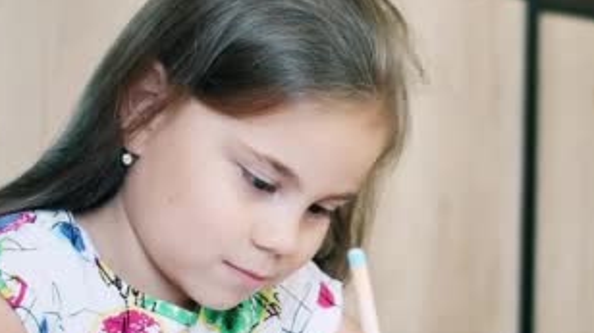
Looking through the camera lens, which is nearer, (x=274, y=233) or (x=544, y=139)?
(x=274, y=233)

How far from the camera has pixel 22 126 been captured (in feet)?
6.33

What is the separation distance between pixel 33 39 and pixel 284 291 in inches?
34.6

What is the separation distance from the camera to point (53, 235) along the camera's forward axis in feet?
3.41

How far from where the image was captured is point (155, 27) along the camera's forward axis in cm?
106

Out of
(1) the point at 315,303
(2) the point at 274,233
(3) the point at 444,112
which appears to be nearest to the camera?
(2) the point at 274,233

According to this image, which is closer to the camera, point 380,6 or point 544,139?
point 380,6

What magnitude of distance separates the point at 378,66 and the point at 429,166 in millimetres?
1281

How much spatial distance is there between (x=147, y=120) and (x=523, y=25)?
147 centimetres

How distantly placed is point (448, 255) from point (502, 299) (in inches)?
5.7

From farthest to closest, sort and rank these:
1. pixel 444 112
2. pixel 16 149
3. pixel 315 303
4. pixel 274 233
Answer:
pixel 444 112, pixel 16 149, pixel 315 303, pixel 274 233

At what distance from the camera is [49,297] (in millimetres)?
987

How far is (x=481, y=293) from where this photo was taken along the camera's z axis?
7.65 feet

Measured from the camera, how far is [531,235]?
240 cm

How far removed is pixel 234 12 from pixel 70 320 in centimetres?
26

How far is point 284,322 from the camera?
119 centimetres

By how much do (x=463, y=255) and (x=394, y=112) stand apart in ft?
4.31

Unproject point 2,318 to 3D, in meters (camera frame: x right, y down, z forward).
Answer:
(-0.20, 0.10, 0.90)

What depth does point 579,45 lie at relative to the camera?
8.07 ft

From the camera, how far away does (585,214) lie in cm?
245

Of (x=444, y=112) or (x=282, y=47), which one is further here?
(x=444, y=112)

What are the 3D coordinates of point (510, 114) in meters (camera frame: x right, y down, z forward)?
(0.38, -0.09, 2.39)

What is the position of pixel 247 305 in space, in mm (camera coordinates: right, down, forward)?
(-43, 120, 1166)
